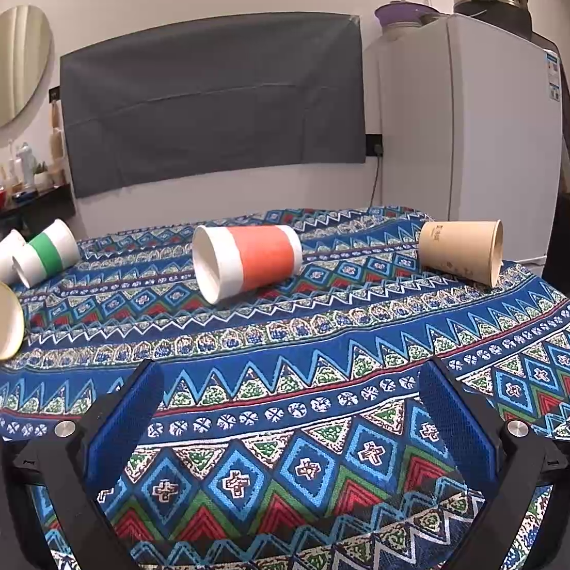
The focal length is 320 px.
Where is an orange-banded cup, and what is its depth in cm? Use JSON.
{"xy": [235, 260], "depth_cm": 26.5}
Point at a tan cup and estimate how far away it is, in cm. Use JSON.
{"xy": [464, 249], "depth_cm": 28.3}
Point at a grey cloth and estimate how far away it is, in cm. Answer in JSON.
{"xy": [180, 99], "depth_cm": 96.6}
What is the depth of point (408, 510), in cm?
11.1
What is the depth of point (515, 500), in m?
0.04
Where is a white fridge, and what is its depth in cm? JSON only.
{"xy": [470, 97], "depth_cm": 60.5}
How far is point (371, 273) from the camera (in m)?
0.34
